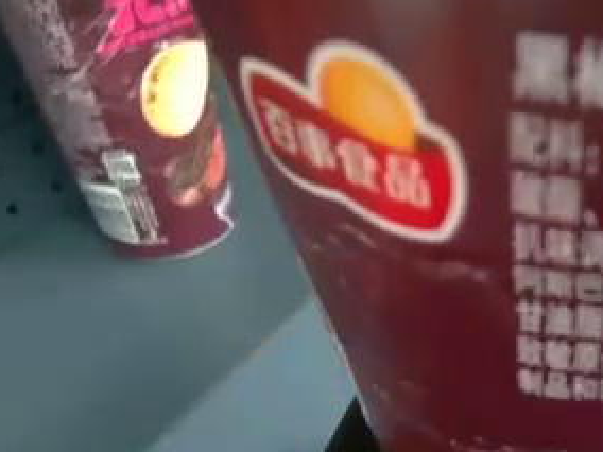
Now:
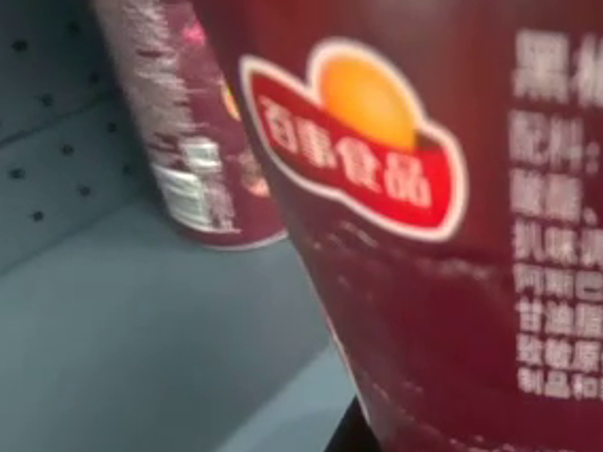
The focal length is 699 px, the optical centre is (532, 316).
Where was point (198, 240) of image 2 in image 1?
[130, 253]
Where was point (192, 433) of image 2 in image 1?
[114, 441]
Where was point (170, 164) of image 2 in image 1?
[93, 178]
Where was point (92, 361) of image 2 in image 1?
[16, 375]
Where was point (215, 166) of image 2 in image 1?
[136, 178]
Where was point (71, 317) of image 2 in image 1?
out of view
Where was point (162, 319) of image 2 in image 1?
[88, 332]
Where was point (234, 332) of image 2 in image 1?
[160, 341]
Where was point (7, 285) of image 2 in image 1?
out of view
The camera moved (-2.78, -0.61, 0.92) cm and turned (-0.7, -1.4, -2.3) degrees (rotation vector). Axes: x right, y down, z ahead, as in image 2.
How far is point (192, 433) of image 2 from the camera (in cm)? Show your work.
Same point in image 1: (114, 441)
Lens distortion: small
Without the rotation = (114, 441) rotated by (0.7, 1.4, 2.3) degrees = (133, 414)
Shift in x = 133 - 192 = -59 px
Pixels from centre = 133 - 532 = -399 px
Depth = (focal length · move right - pixels from centre · move ahead) / shift = (699 · (-2.78) - (-399) · 0.92) / (-59) = (-1943.22 - (-367.08)) / (-59) = -1576.14 / (-59) = 26.7 cm
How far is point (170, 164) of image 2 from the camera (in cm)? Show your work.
Same point in image 1: (93, 178)
Lens distortion: small
Without the rotation = (93, 178) rotated by (0.7, 1.4, 2.3) degrees = (121, 154)
Shift in x = 121 - 170 = -49 px
Pixels from centre = 121 - 532 = -411 px
Depth = (focal length · move right - pixels from centre · move ahead) / shift = (699 · (-2.78) - (-411) · 0.92) / (-49) = (-1943.22 - (-378.12)) / (-49) = -1565.1 / (-49) = 31.9 cm
